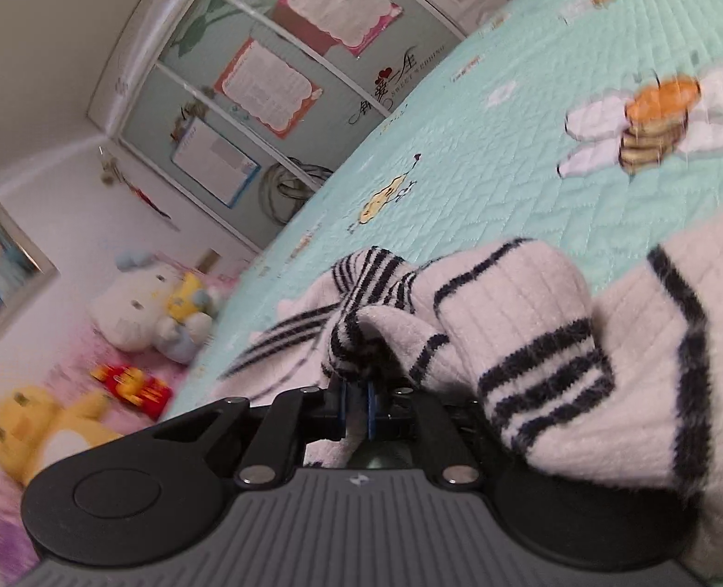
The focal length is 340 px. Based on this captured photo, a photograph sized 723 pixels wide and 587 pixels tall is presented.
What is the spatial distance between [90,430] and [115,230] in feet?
4.655

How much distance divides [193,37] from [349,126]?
4.249 feet

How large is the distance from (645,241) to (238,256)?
2563 millimetres

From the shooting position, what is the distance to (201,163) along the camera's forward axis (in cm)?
217.5

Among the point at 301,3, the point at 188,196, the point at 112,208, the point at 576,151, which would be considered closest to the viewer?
the point at 576,151

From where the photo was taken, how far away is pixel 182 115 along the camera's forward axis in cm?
196.0

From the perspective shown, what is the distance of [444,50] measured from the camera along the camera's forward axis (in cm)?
160.1

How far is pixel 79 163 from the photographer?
5.568 ft

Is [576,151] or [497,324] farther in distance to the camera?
[576,151]

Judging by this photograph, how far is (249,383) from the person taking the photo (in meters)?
0.294

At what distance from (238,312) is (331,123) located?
5.104 feet

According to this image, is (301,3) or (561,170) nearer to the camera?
(561,170)

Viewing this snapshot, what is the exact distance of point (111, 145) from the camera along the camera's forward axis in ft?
6.558

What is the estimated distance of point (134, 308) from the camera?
1.202 meters

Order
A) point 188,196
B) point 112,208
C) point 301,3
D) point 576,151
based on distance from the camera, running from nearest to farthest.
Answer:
point 576,151, point 301,3, point 112,208, point 188,196

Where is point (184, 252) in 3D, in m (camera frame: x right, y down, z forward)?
(-1.172, -0.274, 2.066)

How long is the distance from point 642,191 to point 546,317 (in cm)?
8.6

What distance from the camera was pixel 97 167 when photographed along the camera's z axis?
1.808m

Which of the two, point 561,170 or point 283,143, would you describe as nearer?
point 561,170

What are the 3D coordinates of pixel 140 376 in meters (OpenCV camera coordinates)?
(-0.866, 0.324, 1.130)

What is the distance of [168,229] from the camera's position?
2057 millimetres

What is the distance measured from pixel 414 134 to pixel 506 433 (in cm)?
53.9

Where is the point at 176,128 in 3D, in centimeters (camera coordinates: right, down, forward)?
(-132.4, -118.6, 201.7)
